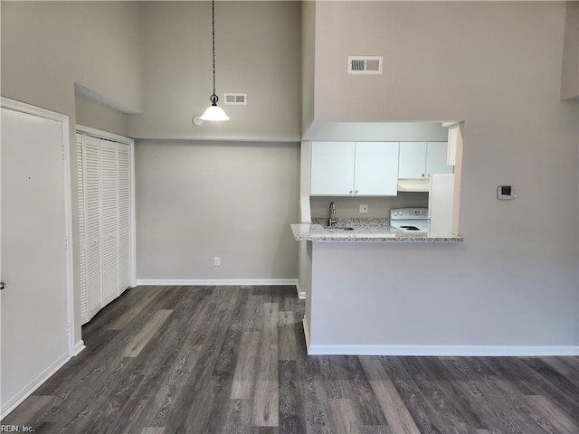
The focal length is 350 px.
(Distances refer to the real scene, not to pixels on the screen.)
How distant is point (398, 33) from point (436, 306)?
2306mm

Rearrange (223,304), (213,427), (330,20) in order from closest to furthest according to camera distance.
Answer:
(213,427) → (330,20) → (223,304)

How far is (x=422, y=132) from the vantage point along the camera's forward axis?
4656mm

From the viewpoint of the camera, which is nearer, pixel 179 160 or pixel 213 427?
pixel 213 427

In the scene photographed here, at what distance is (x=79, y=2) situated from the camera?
118 inches

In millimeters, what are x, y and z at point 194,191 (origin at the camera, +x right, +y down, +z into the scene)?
(-1332, -360, 4949)

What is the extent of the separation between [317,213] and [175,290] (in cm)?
225

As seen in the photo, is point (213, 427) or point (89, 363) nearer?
point (213, 427)

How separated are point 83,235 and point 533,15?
451cm

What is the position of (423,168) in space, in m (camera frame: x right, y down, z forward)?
(1.82, -0.66, 4.82)

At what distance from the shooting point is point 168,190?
16.2 ft

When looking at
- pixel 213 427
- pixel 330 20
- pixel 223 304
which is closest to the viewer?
pixel 213 427

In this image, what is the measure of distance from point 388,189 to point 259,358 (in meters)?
2.93

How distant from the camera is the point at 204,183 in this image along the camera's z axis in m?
4.95

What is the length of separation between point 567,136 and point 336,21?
2142mm

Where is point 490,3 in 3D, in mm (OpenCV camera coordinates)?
(1607, -1708, 2832)

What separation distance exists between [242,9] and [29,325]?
4.19 meters

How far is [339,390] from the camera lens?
259cm

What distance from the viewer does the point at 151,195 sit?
4934 mm

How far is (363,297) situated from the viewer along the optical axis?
310 centimetres

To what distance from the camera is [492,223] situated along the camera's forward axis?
9.93 feet

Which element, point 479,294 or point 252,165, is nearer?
point 479,294

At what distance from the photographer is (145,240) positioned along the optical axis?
5.00 meters
